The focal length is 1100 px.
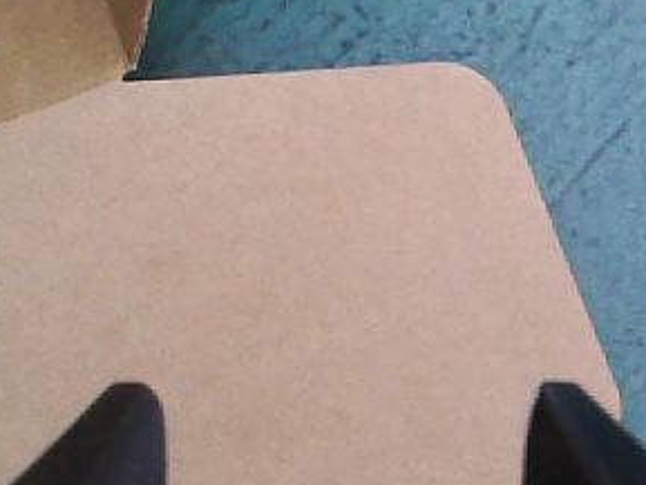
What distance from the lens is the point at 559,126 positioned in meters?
0.340

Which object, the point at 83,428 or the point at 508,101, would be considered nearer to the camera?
the point at 83,428

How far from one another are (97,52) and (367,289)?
0.103 metres

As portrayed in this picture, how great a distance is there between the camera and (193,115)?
30.9 centimetres

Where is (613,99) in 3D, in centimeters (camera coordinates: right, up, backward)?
(9.0, 4.5, -34.1)

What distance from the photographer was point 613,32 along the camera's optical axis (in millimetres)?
342

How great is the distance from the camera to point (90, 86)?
309 mm

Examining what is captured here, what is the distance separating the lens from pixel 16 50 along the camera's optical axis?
0.318 m

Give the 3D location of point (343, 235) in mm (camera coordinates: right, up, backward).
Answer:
(6, 2, -317)

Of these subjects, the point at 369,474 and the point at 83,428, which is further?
the point at 369,474

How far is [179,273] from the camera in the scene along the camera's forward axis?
31.6 cm

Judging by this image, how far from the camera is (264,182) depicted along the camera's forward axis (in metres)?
0.314

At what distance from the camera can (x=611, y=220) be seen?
0.339 metres

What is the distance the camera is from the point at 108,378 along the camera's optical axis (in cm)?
31.8

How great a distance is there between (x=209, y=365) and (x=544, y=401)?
210 mm

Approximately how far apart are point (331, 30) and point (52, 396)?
13.8cm

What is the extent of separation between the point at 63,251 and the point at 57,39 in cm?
6.2

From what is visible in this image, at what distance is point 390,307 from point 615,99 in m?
0.098

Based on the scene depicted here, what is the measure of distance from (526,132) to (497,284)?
51 mm

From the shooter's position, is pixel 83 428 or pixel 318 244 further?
pixel 318 244

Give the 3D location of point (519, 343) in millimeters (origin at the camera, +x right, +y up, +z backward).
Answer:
(57, -29, -324)
